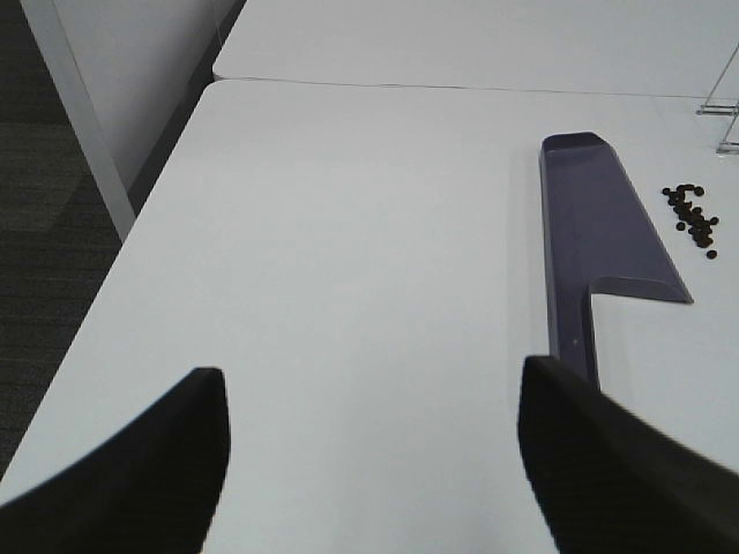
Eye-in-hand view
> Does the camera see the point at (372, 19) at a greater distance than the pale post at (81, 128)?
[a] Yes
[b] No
a
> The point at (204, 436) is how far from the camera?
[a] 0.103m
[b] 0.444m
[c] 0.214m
a
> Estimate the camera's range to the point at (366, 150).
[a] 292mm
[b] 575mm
b
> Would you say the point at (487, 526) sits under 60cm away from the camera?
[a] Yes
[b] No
a
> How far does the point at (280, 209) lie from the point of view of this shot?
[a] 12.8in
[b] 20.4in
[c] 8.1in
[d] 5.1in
b
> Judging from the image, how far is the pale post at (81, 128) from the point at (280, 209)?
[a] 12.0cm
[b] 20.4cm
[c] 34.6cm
b
